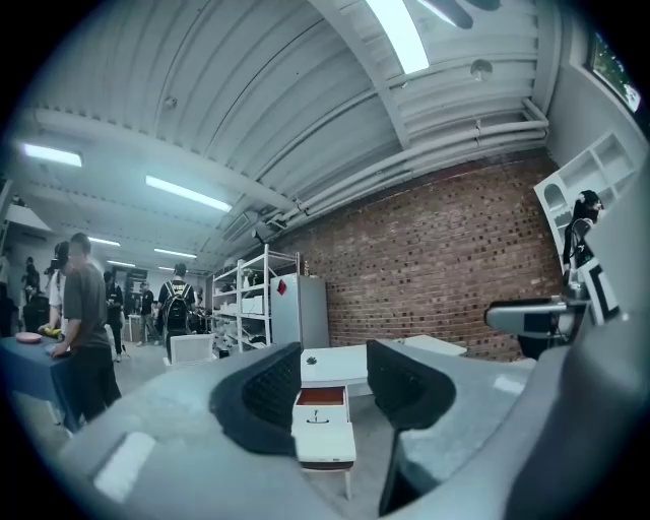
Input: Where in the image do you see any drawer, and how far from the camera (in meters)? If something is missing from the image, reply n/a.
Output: (321, 397), 0.79 metres
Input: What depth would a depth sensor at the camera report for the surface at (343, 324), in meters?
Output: Somewhere near 1.80 metres.
